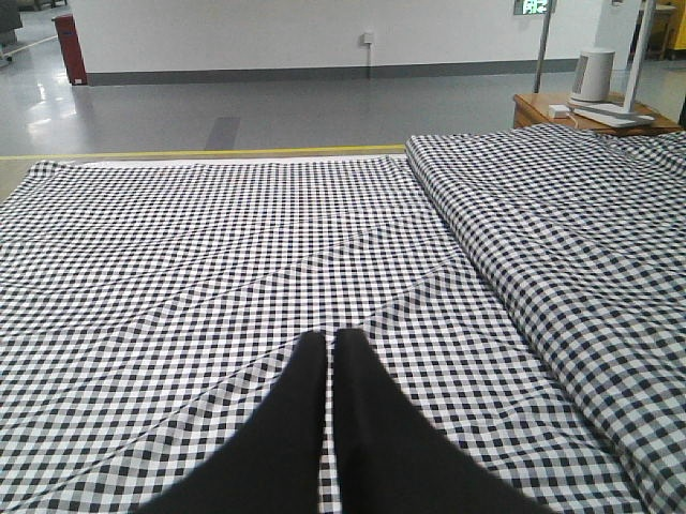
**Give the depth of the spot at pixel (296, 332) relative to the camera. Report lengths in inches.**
32.6 inches from the camera.

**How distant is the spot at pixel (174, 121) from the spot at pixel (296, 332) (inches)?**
It comes to 129.6 inches.

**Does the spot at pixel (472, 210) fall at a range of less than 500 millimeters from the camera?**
no

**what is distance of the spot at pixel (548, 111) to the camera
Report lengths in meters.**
The camera is 1.886 meters from the spot at pixel (548, 111).

